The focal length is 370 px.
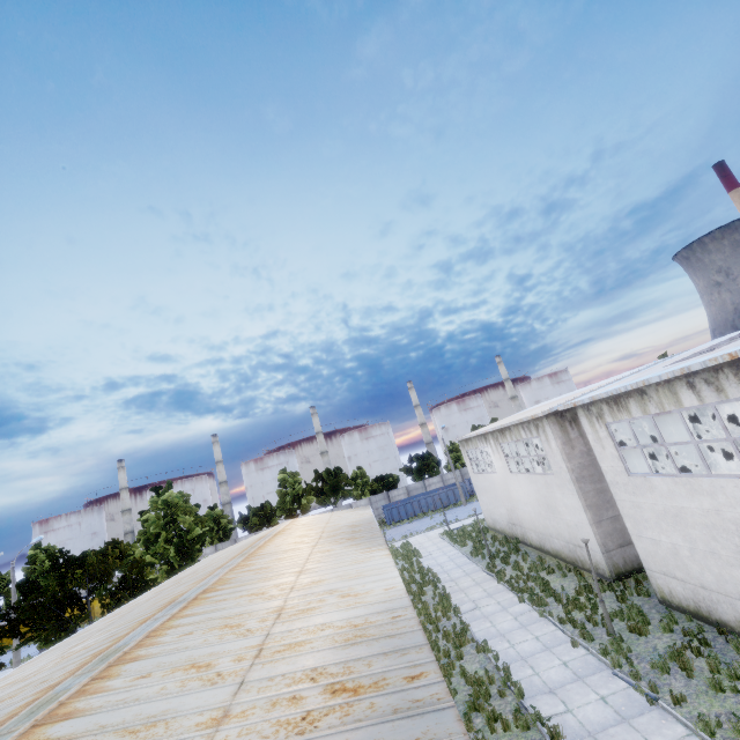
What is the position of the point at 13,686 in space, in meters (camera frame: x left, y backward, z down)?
(8.85, -9.18, 7.85)

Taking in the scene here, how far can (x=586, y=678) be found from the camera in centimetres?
1150

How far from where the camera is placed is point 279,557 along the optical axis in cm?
1526

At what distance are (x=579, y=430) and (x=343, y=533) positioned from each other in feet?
42.2

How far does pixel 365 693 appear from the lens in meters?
5.02

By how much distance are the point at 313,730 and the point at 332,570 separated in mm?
7601

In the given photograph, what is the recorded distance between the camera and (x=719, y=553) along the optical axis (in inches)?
438

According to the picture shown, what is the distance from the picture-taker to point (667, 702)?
9.78m

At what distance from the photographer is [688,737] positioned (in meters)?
8.69

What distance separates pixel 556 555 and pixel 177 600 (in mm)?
19721

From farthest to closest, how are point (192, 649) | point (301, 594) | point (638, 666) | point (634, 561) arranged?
point (634, 561) → point (638, 666) → point (301, 594) → point (192, 649)

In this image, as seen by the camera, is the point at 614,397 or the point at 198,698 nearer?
the point at 198,698

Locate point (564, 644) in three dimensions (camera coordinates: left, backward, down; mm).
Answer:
(-7088, -13461, 9991)

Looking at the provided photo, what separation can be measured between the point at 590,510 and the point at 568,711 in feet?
29.7

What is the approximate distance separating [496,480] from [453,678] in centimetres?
1565

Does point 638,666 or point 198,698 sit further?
point 638,666

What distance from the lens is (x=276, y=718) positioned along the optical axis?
480 cm

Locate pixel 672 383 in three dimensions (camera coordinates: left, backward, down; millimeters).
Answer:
(-9123, -11164, 401)

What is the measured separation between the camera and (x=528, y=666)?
1285cm

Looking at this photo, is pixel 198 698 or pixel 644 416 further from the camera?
pixel 644 416

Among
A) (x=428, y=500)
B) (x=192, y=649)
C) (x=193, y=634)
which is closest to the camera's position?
(x=192, y=649)

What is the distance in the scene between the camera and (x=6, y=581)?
2196 inches

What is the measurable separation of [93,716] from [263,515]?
193 ft
